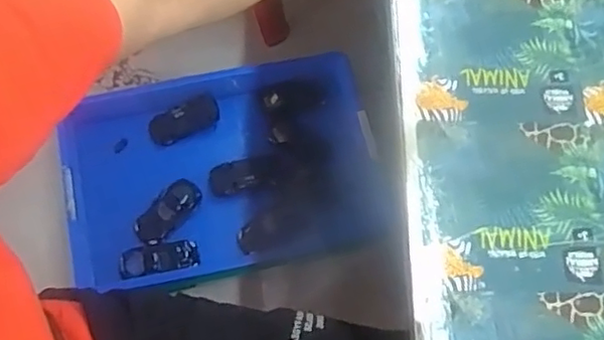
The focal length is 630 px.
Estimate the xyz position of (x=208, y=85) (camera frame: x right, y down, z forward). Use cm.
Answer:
(-18.0, -16.4, 121.2)

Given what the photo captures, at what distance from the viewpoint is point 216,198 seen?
1171 millimetres

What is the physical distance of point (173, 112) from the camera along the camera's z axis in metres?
1.21

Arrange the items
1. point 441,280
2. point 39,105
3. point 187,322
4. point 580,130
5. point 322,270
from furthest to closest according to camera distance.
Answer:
point 322,270, point 187,322, point 580,130, point 441,280, point 39,105

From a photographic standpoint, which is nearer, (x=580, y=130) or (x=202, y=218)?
(x=580, y=130)

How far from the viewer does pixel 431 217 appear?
1.619 ft

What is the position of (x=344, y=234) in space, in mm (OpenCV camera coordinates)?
(77, 116, 1122)

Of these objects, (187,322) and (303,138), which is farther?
(303,138)

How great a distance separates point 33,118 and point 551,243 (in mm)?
381

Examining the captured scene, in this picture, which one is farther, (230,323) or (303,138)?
(303,138)

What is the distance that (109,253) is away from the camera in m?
1.12

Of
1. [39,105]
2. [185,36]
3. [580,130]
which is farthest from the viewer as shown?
[185,36]

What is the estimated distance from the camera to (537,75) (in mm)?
540

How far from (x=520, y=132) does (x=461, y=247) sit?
0.374ft

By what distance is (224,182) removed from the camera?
3.881 feet

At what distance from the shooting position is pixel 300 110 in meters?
1.22

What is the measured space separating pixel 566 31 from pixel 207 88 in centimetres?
77.9

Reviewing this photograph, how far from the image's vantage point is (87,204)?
1.16 meters

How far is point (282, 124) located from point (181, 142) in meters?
0.20

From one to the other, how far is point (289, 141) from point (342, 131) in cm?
10.5

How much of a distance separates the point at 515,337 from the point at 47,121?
1.162ft

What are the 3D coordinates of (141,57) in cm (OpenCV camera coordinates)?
(-35.4, -24.8, 138.2)

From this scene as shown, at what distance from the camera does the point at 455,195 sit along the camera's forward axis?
1.649 feet
